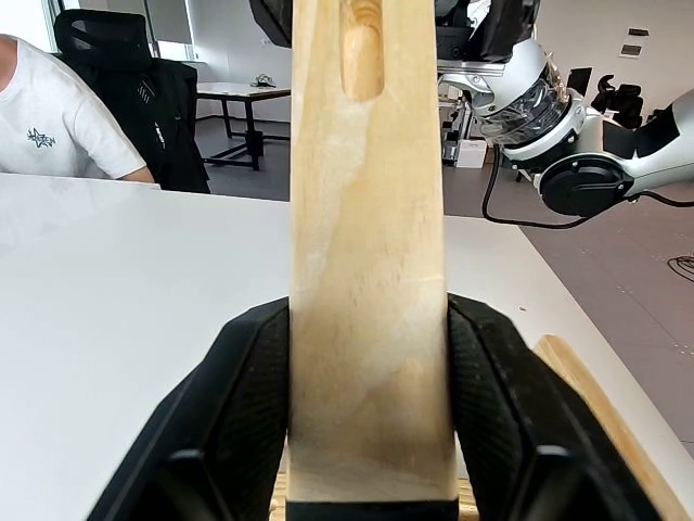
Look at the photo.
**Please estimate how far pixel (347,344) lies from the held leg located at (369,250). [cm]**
approximately 2.4 centimetres

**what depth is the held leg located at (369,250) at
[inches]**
approximately 3.2 inches

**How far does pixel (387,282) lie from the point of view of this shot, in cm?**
approximately 8.0 centimetres

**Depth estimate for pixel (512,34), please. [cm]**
approximately 20.5 centimetres

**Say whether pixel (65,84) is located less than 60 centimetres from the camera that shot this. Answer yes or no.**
no

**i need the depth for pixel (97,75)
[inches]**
approximately 37.8 inches

